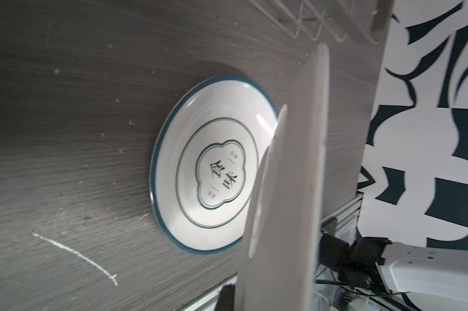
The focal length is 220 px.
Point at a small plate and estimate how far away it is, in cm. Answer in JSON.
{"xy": [215, 137], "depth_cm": 22.3}
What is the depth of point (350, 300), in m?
0.730
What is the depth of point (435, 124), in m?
0.567
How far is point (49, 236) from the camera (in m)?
0.153
